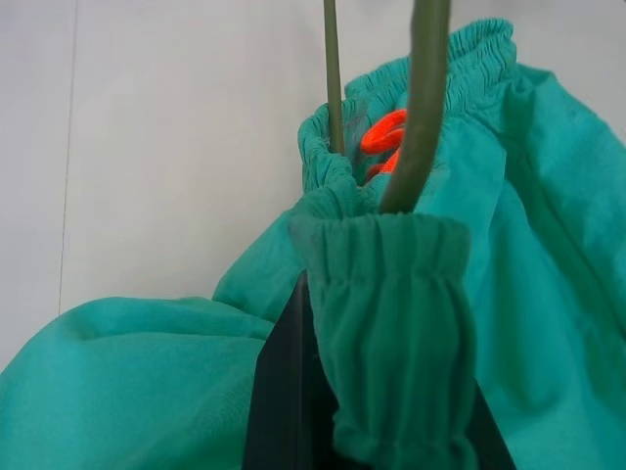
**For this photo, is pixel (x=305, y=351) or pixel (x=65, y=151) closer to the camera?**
pixel (x=305, y=351)

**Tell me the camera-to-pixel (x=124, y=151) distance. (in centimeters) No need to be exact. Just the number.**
27

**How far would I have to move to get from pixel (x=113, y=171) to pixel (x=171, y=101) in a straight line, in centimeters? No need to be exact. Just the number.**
6

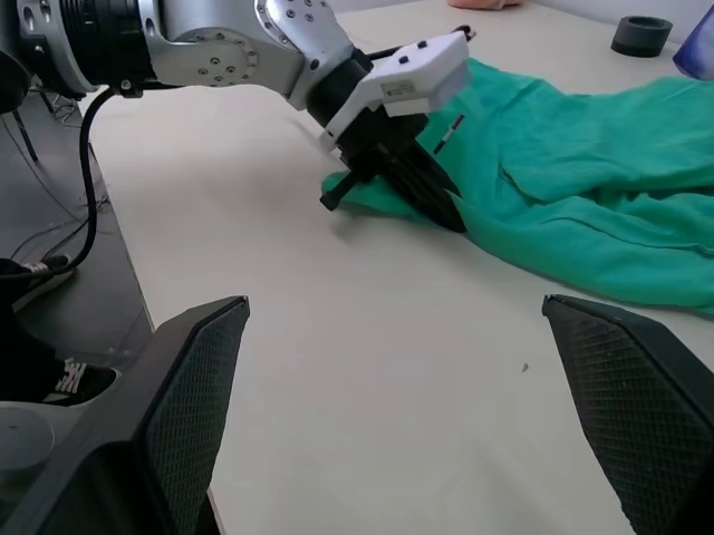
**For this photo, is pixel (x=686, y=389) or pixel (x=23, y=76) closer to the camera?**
pixel (x=686, y=389)

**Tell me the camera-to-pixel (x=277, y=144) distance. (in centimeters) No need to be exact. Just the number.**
39

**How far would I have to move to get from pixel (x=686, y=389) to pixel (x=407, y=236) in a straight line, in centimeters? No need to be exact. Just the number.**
24

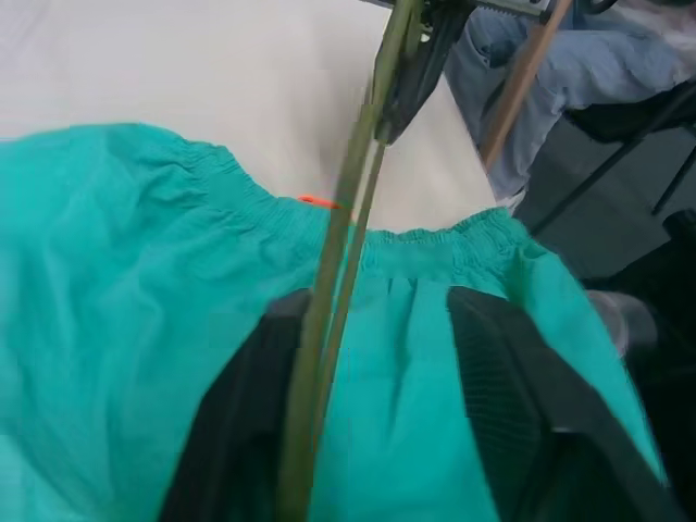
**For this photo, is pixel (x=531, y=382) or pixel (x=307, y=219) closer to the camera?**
pixel (x=531, y=382)

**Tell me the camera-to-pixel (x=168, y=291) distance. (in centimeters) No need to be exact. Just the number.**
23

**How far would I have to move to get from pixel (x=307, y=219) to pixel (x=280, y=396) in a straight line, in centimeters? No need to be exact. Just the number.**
19

